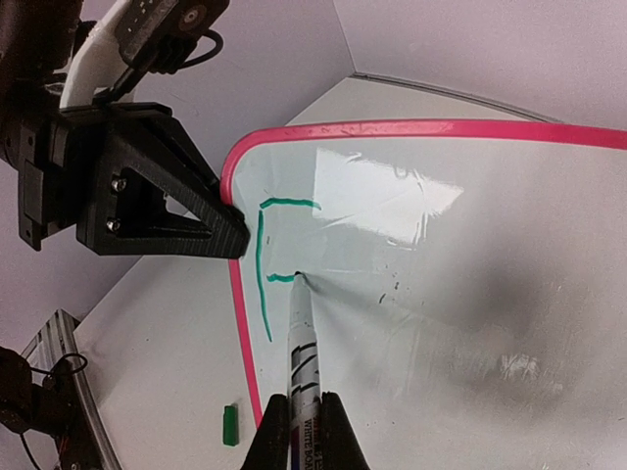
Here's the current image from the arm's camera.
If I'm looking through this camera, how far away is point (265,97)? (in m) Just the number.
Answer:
0.570
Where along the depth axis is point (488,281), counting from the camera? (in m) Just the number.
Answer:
0.106
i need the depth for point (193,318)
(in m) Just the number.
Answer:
0.401
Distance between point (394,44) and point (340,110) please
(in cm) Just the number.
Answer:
16.9
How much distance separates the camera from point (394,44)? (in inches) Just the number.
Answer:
21.5
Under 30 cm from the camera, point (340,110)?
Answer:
no
